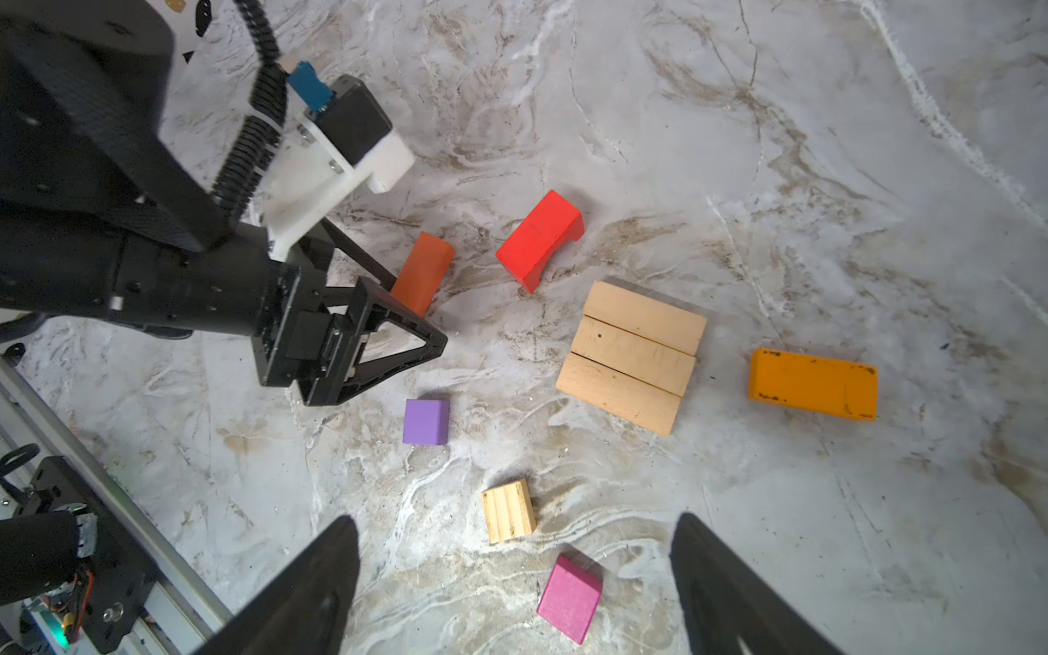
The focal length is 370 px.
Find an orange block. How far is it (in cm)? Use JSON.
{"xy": [814, 383], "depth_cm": 20.7}
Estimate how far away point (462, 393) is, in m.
0.278
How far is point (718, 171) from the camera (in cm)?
26.1
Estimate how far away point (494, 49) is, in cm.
34.0
